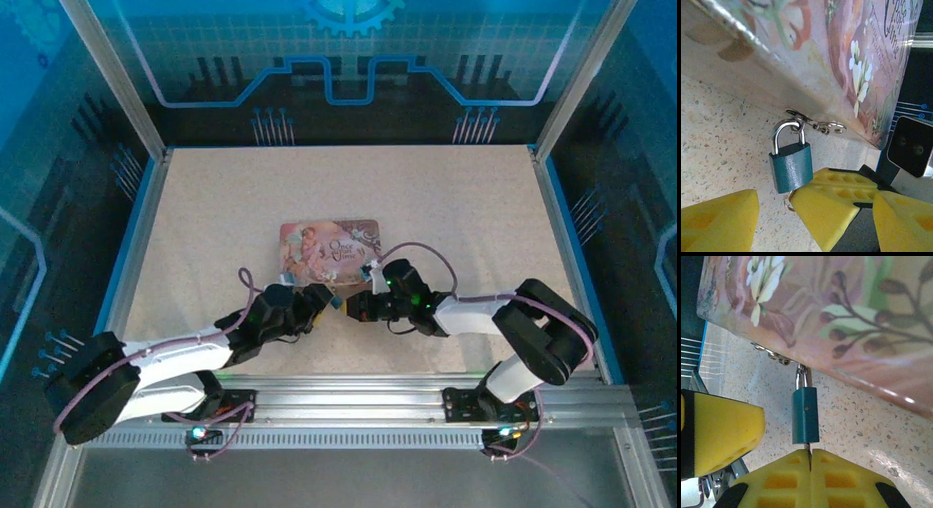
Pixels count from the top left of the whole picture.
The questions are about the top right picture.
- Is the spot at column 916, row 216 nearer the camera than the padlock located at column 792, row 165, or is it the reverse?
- the spot at column 916, row 216
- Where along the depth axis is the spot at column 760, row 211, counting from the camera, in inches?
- roughly 7.6 inches
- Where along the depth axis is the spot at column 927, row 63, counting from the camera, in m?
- roughly 0.737 metres
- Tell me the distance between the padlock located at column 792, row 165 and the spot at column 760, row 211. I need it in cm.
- roughly 10.5 centimetres
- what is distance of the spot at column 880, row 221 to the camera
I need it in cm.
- roughly 8.2 centimetres
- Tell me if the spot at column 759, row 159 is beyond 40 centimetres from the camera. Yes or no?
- no
